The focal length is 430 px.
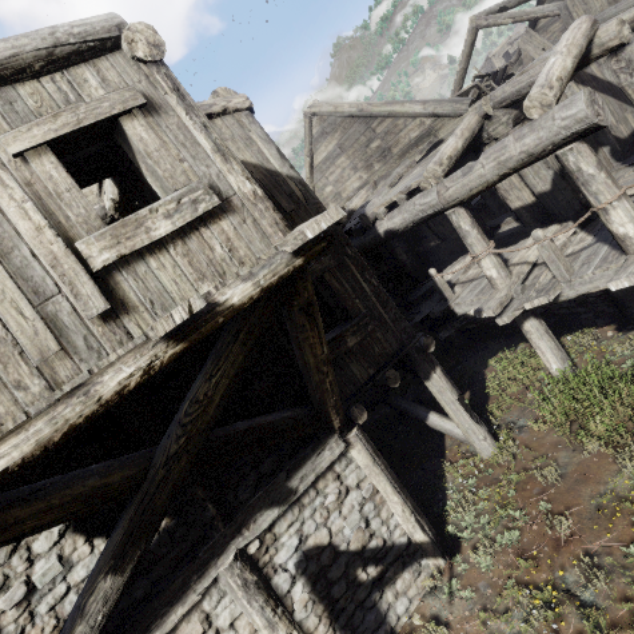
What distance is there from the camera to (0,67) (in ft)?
11.4

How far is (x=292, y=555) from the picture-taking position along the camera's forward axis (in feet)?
20.4

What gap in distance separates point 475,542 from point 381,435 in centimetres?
443

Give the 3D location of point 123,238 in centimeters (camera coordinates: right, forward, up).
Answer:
(-174, 370, 72)

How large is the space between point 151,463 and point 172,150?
10.6 ft

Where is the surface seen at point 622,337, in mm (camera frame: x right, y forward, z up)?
(6227, 9167, -361)

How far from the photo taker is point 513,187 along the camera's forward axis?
9.47m

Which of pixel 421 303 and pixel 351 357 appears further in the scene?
pixel 421 303

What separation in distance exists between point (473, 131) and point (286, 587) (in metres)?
8.83

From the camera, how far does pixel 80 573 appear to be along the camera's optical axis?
5.09 meters

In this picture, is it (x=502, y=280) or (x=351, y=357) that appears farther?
(x=502, y=280)

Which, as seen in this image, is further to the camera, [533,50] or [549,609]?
[533,50]

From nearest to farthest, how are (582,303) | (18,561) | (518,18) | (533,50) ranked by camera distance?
(18,561) < (582,303) < (533,50) < (518,18)

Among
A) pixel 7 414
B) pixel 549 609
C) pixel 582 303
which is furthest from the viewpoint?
pixel 582 303

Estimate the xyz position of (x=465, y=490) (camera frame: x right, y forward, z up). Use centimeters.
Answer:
(270, 830, -315)

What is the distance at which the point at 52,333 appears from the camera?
3415mm

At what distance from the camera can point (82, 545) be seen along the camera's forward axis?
203 inches

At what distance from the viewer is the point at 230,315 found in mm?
4029

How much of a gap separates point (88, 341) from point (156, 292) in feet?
2.29

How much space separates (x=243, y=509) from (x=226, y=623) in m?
1.35

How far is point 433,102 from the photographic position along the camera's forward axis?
9757 millimetres

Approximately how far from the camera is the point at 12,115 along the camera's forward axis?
3526 millimetres

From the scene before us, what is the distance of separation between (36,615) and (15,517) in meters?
2.08
